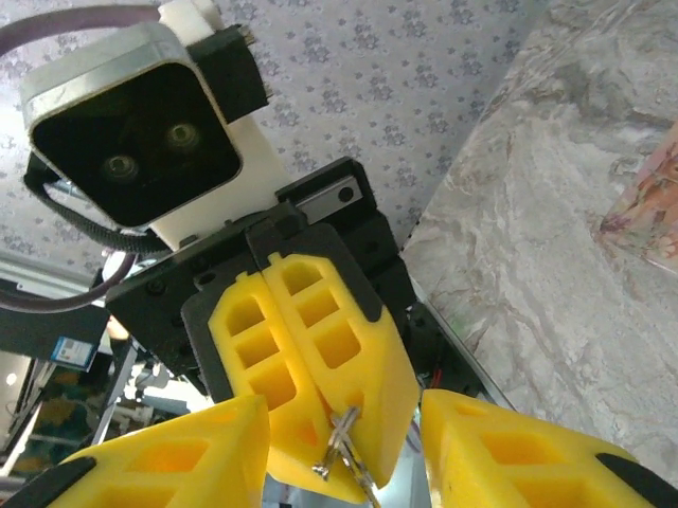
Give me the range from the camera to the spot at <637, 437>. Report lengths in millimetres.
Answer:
338 mm.
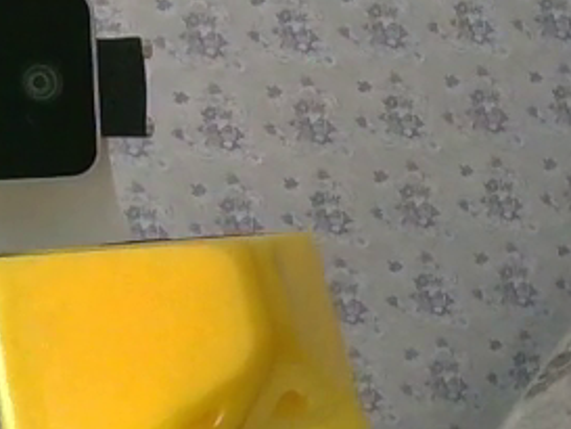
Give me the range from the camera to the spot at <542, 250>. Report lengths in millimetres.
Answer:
800 mm.
